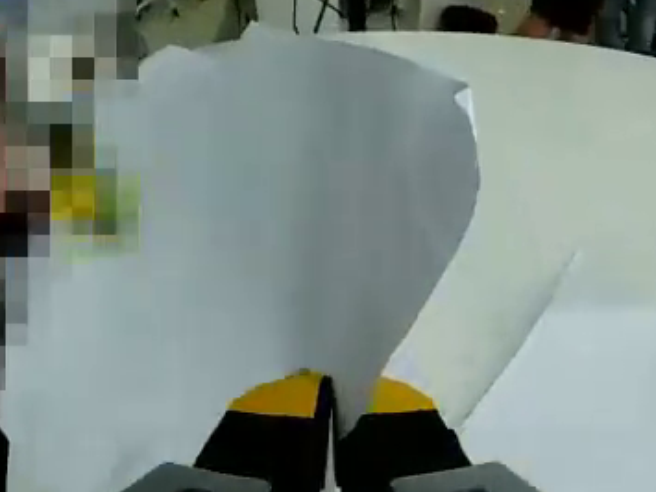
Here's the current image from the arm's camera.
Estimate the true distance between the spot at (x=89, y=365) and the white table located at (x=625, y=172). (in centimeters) That's roughly 44.7 cm.
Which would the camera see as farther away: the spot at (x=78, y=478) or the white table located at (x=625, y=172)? The white table located at (x=625, y=172) is deeper.
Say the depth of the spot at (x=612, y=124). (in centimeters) The camera is 32.0 cm from the spot at (x=612, y=124).
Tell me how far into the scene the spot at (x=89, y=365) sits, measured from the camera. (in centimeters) Around 19.3 cm.
